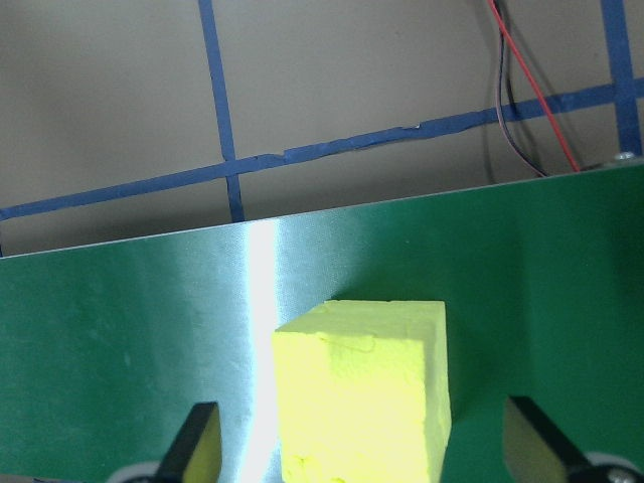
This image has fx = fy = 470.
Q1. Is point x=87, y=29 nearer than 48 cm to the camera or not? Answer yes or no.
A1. Yes.

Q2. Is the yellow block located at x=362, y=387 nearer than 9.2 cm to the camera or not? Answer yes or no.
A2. No.

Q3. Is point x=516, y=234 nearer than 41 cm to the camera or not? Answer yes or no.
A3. Yes.

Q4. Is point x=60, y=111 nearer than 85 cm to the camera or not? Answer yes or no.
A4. Yes.

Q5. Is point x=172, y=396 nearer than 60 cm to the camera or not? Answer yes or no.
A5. Yes.

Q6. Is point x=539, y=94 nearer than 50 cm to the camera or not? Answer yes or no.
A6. Yes.

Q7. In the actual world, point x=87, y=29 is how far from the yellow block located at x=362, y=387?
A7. 34.4 cm.

